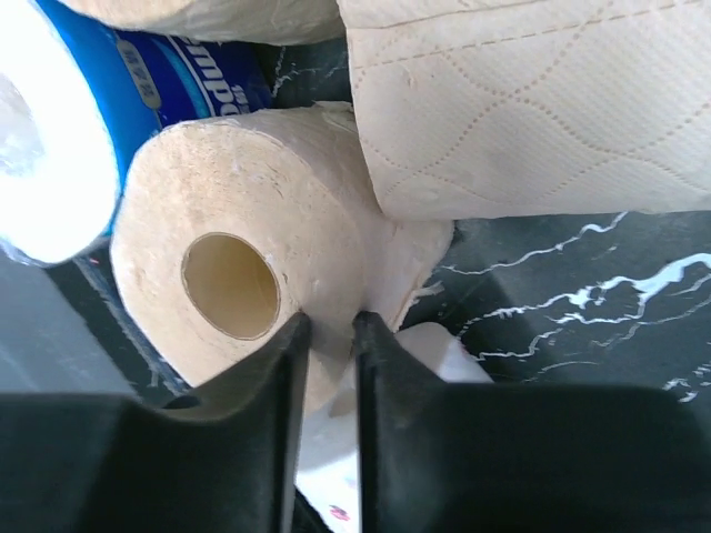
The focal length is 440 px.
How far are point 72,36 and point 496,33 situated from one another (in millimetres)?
127

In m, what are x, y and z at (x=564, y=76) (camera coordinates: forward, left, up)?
(0.091, -0.044, 0.041)

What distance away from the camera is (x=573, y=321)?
22.1 cm

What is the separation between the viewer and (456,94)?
100mm

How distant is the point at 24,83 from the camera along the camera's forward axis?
143 millimetres

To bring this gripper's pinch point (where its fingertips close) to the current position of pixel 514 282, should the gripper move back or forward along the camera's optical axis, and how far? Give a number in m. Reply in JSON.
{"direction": "forward", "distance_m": 0.075}

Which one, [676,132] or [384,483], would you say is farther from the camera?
[676,132]

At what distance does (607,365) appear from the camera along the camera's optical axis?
224 mm

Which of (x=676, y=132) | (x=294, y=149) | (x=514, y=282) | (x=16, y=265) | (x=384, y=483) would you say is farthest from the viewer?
(x=16, y=265)

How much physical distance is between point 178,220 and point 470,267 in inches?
5.77

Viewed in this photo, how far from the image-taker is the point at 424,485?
3.9 centimetres

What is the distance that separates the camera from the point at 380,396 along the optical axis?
76mm

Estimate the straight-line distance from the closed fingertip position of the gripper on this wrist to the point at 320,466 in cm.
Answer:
6.9

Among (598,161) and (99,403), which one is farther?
(598,161)

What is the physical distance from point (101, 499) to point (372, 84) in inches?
3.94

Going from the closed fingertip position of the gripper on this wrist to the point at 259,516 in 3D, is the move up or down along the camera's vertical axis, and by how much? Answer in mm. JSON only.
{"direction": "down", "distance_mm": 23}

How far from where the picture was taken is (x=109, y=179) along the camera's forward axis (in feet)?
0.487

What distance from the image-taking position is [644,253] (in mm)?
196

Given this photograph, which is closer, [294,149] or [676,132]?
[676,132]

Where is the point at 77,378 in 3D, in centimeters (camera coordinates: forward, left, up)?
(42.2, 27.2, -10.5)

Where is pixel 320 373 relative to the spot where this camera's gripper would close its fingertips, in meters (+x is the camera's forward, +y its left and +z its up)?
(0.000, 0.004, -0.018)

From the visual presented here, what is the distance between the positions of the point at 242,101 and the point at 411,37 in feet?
0.409

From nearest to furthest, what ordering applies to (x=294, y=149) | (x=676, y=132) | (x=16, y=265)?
(x=676, y=132) < (x=294, y=149) < (x=16, y=265)

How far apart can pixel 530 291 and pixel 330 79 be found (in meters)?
0.147

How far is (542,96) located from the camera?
0.310 feet

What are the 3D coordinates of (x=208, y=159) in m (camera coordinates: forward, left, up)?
(0.135, 0.046, 0.034)
